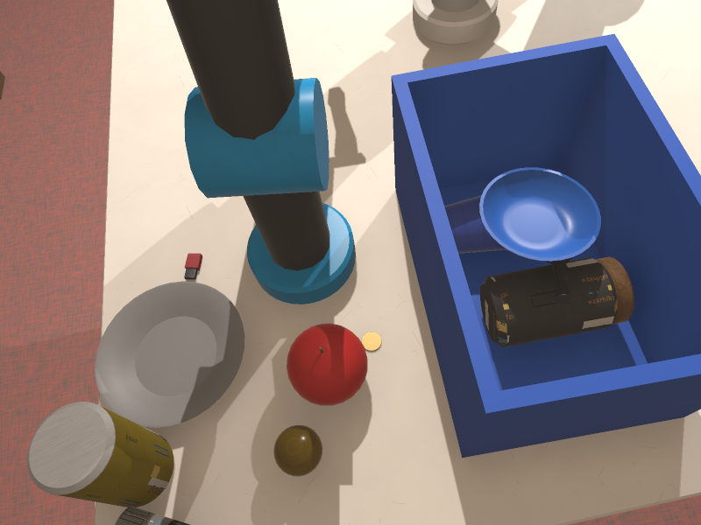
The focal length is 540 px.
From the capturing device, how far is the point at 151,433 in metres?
0.474

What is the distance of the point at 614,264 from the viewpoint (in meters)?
0.482

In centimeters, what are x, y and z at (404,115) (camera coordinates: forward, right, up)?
(45.1, 4.5, 12.3)

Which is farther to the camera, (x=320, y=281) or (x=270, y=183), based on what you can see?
(x=320, y=281)

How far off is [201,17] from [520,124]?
1.129ft

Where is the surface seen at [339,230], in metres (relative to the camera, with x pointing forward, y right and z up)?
(0.563, -0.011, 0.033)

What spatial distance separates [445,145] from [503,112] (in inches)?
2.53

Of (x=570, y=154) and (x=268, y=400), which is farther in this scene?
(x=570, y=154)

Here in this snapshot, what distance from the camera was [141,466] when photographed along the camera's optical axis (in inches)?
17.11

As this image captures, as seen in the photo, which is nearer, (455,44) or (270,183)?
(270,183)

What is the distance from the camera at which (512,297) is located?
47.1cm

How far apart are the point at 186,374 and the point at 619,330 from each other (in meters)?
0.424

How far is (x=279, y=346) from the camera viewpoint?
545mm

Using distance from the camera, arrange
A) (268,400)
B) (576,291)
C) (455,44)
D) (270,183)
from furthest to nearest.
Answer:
1. (455,44)
2. (268,400)
3. (576,291)
4. (270,183)

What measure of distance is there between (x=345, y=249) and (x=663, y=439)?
33.5 cm

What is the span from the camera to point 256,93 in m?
0.354

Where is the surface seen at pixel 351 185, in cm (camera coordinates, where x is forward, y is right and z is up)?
(63.2, 0.2, 9.0)

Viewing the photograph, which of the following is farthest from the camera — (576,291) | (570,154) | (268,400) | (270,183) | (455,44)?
(455,44)

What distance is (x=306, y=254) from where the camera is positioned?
0.521 metres

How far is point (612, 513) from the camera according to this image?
44.6cm

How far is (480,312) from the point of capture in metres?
0.538

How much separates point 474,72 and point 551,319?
0.745ft

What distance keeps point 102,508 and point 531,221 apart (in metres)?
0.466
